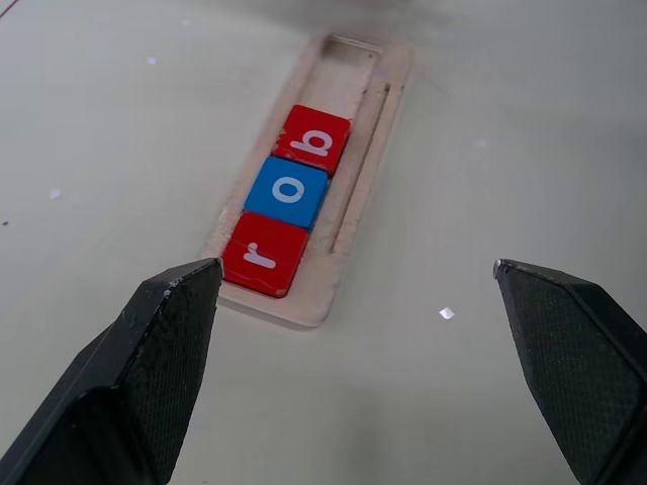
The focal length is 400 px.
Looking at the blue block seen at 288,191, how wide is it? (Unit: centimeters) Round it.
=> 3 centimeters
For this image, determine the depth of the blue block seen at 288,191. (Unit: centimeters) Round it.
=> 18 centimeters
